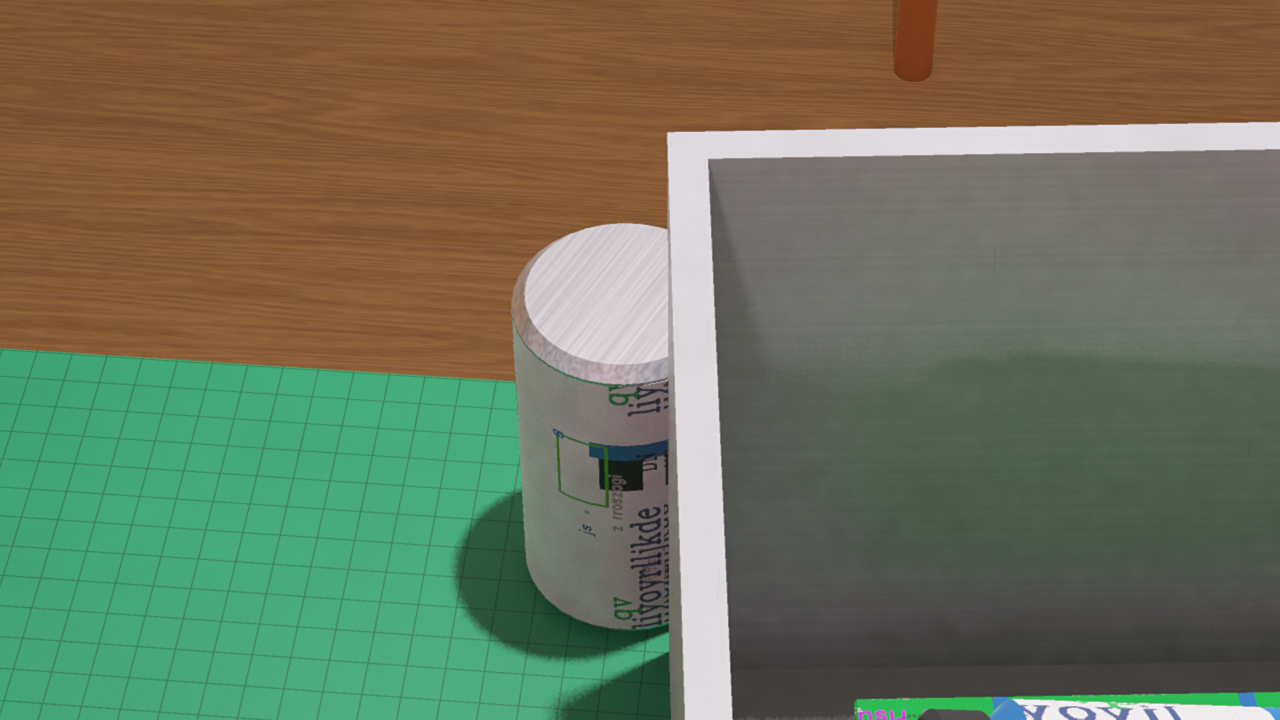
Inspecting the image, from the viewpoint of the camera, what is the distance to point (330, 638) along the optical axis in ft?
3.10

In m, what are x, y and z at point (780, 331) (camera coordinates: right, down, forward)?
(0.038, -0.008, 0.820)

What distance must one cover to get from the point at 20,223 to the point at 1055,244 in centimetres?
138.3

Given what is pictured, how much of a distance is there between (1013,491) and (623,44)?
135.4 centimetres

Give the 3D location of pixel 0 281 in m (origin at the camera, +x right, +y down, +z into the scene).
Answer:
(-0.434, -0.053, 2.031)

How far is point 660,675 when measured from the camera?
933mm

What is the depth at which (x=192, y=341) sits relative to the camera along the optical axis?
6.531 ft

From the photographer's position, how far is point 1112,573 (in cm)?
89.9

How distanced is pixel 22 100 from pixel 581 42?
0.41 m

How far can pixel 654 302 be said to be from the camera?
87.4 centimetres

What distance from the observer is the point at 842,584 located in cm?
90.1

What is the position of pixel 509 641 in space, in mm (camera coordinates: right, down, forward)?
(-41, 89, 943)

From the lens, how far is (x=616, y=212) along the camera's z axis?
2.07m

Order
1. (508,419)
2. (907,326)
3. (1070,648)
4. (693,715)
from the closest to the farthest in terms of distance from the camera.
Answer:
(693,715), (907,326), (1070,648), (508,419)

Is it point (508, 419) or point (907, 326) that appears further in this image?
point (508, 419)

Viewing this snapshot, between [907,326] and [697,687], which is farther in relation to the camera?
[907,326]

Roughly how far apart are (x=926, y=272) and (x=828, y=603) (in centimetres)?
14.3

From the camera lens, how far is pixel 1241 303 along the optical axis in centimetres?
81.5

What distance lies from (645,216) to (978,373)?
4.076 feet

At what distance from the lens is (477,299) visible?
2.02 metres

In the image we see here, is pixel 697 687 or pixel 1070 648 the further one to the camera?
pixel 1070 648

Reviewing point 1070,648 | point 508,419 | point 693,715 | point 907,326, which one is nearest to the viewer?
point 693,715

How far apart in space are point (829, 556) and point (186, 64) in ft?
4.51
